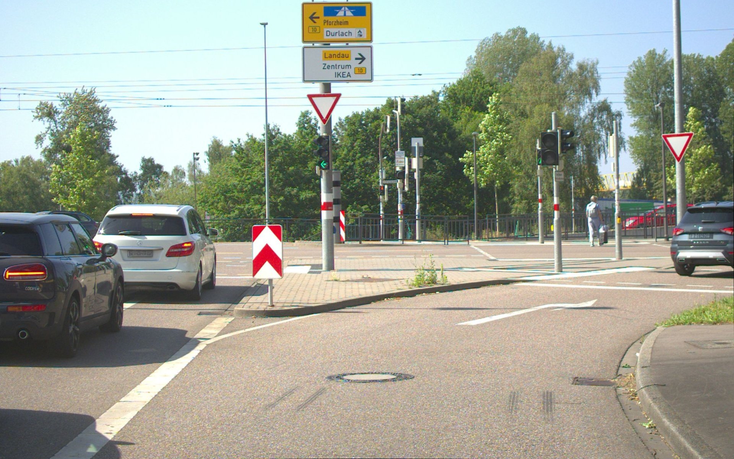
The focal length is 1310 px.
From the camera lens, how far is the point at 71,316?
1282 cm

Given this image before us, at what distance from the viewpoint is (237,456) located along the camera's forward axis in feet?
26.5

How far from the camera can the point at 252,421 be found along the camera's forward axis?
945cm

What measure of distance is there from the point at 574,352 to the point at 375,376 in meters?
2.84

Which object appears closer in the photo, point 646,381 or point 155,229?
point 646,381

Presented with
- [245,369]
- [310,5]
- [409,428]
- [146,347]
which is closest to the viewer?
[409,428]

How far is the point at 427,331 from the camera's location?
16216 mm

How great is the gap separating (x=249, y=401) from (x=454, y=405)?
1605 millimetres

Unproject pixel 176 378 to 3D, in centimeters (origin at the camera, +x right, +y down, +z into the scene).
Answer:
(-169, 137, 1181)

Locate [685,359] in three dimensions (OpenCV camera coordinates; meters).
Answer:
(2.94, 1.23, 12.00)

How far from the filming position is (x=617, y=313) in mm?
18760

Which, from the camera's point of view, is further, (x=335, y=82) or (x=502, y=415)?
(x=335, y=82)

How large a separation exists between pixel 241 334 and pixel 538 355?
3.93 meters

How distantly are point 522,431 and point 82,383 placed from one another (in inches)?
173

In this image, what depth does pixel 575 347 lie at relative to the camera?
14.1 metres

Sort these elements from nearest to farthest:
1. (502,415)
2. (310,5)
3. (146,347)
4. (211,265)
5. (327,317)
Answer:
(502,415) < (146,347) < (327,317) < (211,265) < (310,5)

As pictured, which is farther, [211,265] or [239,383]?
[211,265]

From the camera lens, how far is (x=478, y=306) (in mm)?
19763

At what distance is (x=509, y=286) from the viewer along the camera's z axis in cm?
2459

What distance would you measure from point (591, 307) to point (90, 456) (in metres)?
12.7

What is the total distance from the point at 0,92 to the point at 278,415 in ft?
77.5

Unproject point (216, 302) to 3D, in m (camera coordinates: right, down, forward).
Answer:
(-2.32, 1.21, 20.54)

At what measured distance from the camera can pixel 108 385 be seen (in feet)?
36.9
